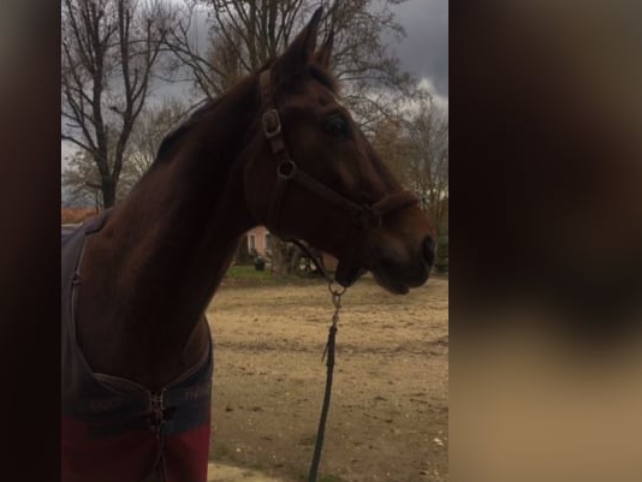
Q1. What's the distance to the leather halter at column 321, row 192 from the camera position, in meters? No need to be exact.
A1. 1.41 meters

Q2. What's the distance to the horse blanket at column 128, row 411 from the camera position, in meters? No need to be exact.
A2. 1.56 meters

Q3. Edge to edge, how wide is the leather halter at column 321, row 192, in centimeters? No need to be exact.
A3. 32 centimeters

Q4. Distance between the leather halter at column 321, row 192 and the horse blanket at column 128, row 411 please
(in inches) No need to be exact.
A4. 29 inches

